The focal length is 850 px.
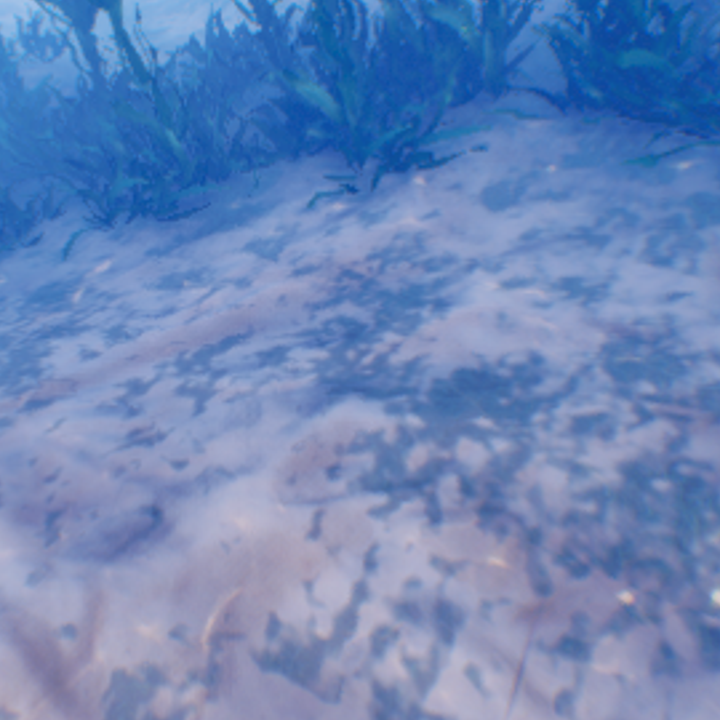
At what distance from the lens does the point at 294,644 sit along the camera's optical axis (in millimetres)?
4284

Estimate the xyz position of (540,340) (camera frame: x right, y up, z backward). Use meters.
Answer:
(1.13, 0.16, -5.93)

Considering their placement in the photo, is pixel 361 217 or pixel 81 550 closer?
pixel 81 550

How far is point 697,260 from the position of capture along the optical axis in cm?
643

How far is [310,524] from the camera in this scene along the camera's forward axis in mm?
4677

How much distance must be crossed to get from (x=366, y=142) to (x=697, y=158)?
2950 millimetres

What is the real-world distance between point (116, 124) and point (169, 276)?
10.1 ft

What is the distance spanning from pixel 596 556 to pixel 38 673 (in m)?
2.82

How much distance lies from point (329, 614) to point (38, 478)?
1.87m

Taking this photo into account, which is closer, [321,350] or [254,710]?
[254,710]

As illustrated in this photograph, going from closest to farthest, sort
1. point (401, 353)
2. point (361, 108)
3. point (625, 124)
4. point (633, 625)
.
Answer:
point (633, 625) → point (401, 353) → point (625, 124) → point (361, 108)

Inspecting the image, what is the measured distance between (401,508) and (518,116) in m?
5.11

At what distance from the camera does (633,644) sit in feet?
14.3

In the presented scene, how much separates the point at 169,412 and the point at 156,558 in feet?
3.86

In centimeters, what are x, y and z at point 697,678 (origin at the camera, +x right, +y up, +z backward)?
(147, -141, -429)

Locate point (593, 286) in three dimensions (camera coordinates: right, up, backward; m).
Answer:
(1.59, 0.55, -6.40)

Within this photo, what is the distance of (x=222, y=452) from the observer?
5043mm

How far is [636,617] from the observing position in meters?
4.45

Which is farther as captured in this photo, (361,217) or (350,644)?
(361,217)

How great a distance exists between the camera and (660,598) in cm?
451

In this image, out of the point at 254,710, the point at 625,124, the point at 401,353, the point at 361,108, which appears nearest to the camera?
the point at 254,710

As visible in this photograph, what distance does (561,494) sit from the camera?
15.9 ft

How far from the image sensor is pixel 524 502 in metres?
4.81
